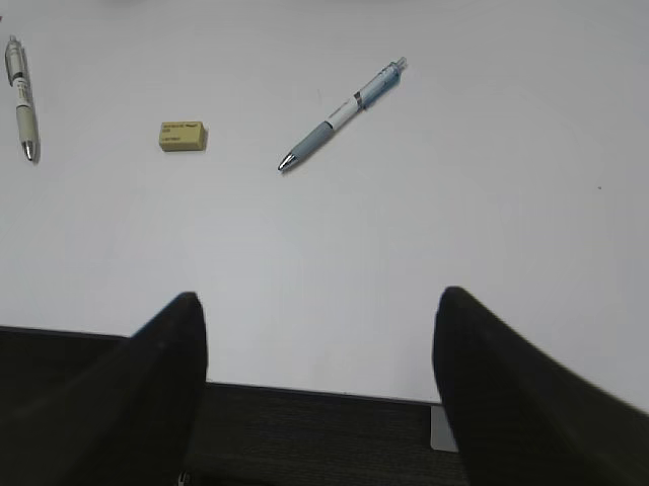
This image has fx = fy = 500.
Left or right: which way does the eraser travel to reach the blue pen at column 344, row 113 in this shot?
Right

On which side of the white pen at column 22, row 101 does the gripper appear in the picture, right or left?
Right

